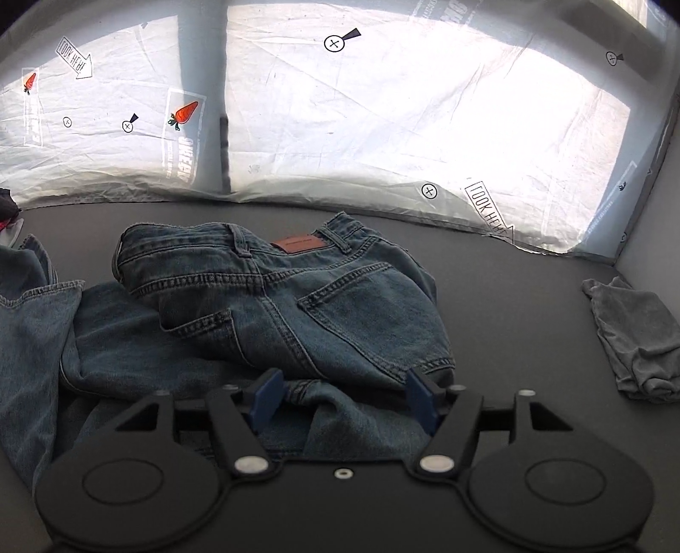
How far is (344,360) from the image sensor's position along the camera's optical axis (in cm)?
23.8

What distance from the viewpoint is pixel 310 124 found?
445 millimetres

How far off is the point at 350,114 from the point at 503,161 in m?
0.276

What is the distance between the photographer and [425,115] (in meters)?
0.430

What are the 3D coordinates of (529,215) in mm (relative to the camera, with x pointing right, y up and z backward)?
(350, 153, -529)

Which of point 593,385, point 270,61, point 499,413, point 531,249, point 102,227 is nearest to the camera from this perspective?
point 499,413

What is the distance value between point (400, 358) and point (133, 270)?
253mm

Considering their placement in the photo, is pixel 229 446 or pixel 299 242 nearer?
pixel 229 446

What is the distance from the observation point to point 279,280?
0.940 feet

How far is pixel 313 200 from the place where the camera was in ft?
1.733

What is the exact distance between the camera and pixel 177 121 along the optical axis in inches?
17.03

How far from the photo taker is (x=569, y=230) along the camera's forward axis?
1.709 ft

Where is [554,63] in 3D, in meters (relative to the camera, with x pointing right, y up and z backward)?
(0.330, 0.370, -0.323)

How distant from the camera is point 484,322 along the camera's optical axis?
1.244 feet

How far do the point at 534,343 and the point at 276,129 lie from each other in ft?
1.613

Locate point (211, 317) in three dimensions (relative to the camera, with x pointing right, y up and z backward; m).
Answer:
(-0.112, -0.018, -0.244)

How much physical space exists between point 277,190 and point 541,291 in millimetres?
476

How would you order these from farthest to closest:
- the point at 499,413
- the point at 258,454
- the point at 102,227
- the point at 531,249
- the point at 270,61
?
the point at 531,249, the point at 102,227, the point at 270,61, the point at 499,413, the point at 258,454

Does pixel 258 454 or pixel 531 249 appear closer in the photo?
pixel 258 454

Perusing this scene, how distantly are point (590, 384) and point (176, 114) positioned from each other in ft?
2.474

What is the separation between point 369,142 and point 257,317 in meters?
0.358

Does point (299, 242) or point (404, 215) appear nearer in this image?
point (299, 242)

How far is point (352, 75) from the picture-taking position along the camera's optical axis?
385mm
